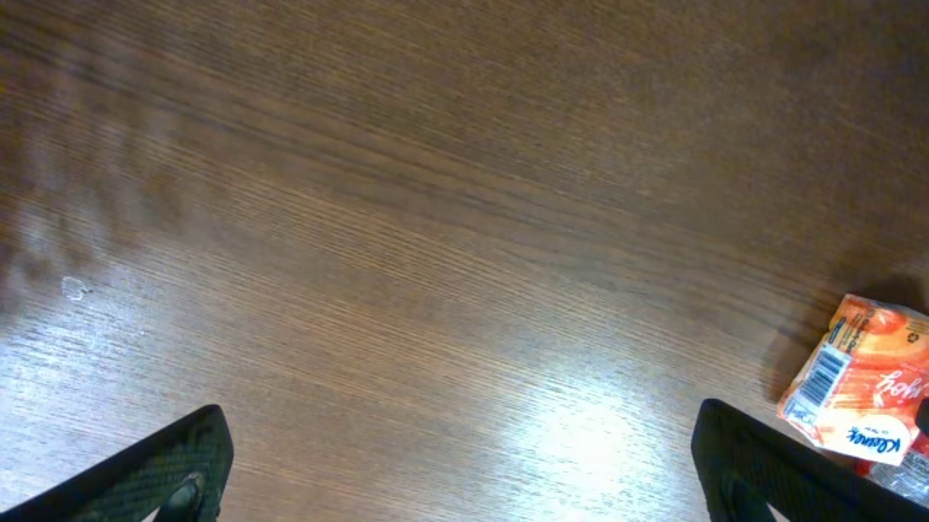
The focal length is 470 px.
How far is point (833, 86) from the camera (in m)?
0.200
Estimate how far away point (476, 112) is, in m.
0.200
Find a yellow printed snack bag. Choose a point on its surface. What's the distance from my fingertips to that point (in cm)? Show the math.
Where the fingertips would meet: at (461, 428), depth ~ 9.5 cm
Yellow printed snack bag: at (860, 386), depth ~ 22.7 cm
Forward = object depth - fingertip depth = 22.7 - 9.5 = 13.2 cm
Right of the fingertips ~ 19.3 cm
Down from the fingertips ~ 2.7 cm
Total distance = sqrt(forward**2 + right**2 + down**2) = sqrt(13.2**2 + 19.3**2 + 2.7**2) = 23.5 cm
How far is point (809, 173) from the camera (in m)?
0.212
